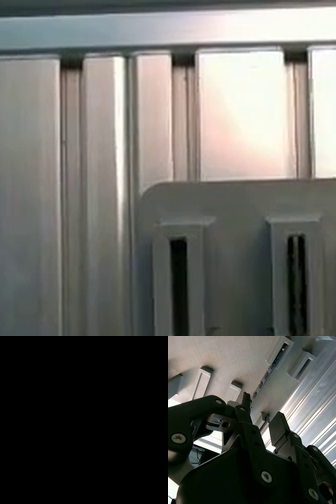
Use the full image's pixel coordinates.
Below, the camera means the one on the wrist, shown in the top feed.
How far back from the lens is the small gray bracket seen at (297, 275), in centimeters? 20.5 cm
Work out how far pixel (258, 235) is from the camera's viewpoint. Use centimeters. 22.6 cm
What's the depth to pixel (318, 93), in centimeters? 23.4 cm
